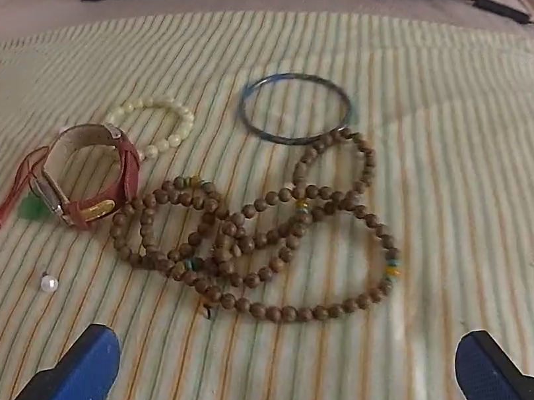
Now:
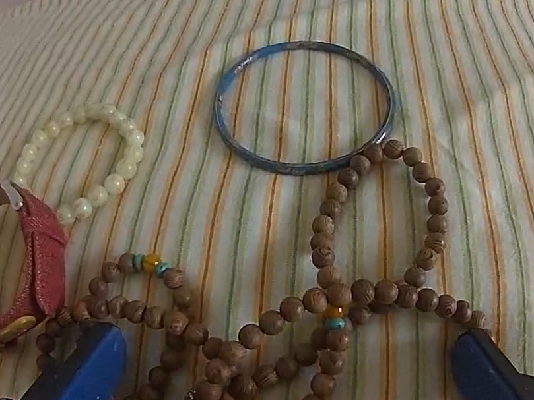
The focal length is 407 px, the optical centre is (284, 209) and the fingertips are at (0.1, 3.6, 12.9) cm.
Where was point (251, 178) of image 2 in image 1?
[260, 144]
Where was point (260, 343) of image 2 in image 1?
[255, 215]
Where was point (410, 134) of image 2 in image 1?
[359, 127]
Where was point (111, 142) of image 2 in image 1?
[170, 118]
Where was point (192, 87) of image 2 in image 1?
[226, 93]
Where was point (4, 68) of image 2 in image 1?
[81, 66]
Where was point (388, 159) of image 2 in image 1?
[343, 138]
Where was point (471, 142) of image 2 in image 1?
[398, 134]
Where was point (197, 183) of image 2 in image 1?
[226, 145]
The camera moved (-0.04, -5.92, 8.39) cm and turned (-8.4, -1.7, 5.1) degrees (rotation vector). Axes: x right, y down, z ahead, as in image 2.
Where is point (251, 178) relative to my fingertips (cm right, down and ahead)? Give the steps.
Match in image 1: (260, 144)
Lens distortion: small
With the camera's turn undone = (260, 144) rotated by (8.4, 1.7, -5.1) degrees = (263, 83)
Parallax in y = 83 - 178 = -95 px
Pixels from centre = 83 - 209 = -126 px
Depth = (focal length * move down - pixels from centre * move ahead) / parallax = (407 * (-5.92) - (-126) * 8.39) / (-95) = (-2409.44 - (-1057.14)) / (-95) = -1352.3 / (-95) = 14.2 cm
Right of the camera = (x - centre x) * depth / focal length = (251 - 284) * 14.2 / 407 = -1.2 cm
Down from the camera = (y - centre y) * depth / focal length = (178 - 209) * 14.2 / 407 = -1.1 cm
Offset = (right, down, depth) - fingertips = (-1.2, -1.1, 14.2) - (0.1, 3.6, 12.9) = (-1.3, -4.7, 1.3) cm
Between the fingers? no
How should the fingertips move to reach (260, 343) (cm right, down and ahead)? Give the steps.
Match in image 1: (255, 215)
Lens distortion: small
With the camera's turn undone = (255, 215) rotated by (8.4, 1.7, -5.1) degrees = (265, 157)
Parallax in y = 157 - 343 = -186 px
Pixels from centre = 157 - 209 = -52 px
Depth = (focal length * move down - pixels from centre * move ahead) / parallax = (407 * (-5.92) - (-52) * 8.39) / (-186) = (-2409.44 - (-436.28)) / (-186) = -1973.16 / (-186) = 10.6 cm
Right of the camera = (x - centre x) * depth / focal length = (260 - 284) * 10.6 / 407 = -0.6 cm
Down from the camera = (y - centre y) * depth / focal length = (343 - 209) * 10.6 / 407 = 3.5 cm
Offset = (right, down, depth) - fingertips = (-0.6, 3.5, 10.6) - (0.1, 3.6, 12.9) = (-0.7, -0.1, -2.3) cm
Between the fingers? yes
